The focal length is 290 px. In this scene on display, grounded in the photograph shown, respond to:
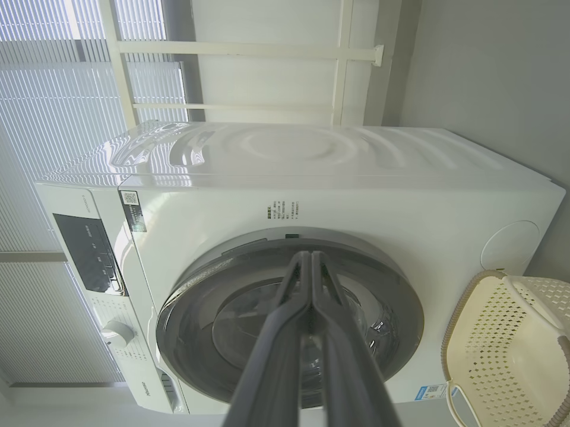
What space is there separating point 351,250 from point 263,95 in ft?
2.75

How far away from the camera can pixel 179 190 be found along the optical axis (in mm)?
402

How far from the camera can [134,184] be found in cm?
40.6

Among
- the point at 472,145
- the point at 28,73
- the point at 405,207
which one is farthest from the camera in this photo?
the point at 28,73

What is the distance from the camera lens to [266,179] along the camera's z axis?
16.34 inches

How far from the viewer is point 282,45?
0.97m

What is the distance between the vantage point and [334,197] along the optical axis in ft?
1.34

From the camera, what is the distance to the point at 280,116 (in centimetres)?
107.6

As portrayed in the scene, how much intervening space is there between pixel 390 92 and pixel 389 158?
0.69m

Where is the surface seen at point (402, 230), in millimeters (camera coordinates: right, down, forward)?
(181, 27, 438)

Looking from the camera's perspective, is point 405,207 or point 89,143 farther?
point 89,143

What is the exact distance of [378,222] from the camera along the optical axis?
429 mm

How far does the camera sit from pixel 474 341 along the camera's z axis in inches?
21.29

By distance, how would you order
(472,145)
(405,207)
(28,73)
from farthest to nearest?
(28,73) → (472,145) → (405,207)

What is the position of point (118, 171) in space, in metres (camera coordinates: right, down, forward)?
(-0.243, -0.062, 0.437)

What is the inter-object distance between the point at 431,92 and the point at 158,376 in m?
1.05

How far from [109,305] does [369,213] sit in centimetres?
46.6

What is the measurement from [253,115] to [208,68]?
21.3 cm

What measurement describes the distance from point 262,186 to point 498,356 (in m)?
0.56

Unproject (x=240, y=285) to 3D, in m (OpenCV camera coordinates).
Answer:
(-0.066, 0.110, 0.447)

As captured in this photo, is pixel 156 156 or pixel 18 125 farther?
pixel 18 125

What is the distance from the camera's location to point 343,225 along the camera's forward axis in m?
0.43

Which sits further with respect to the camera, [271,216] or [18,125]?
[18,125]
